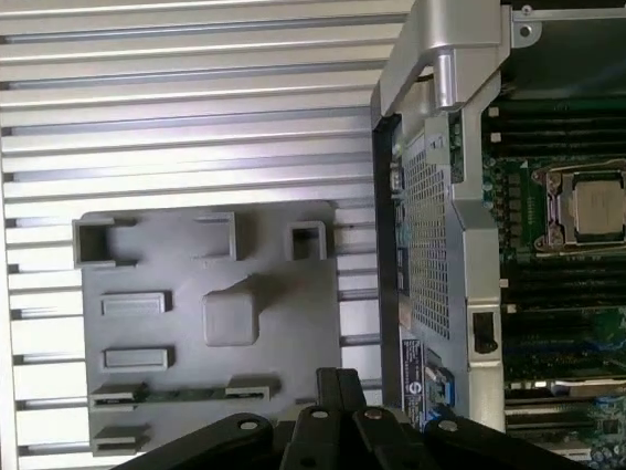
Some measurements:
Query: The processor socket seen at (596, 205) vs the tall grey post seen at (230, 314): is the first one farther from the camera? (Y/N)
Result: Y
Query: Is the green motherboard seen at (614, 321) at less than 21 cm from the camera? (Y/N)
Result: N
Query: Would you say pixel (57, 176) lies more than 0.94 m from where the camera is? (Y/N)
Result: N
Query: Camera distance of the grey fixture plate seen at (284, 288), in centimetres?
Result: Roughly 36.8 cm.
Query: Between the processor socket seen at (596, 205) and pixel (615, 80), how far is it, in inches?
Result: roughly 3.8 in
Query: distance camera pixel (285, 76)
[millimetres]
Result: Looks like 383 mm.
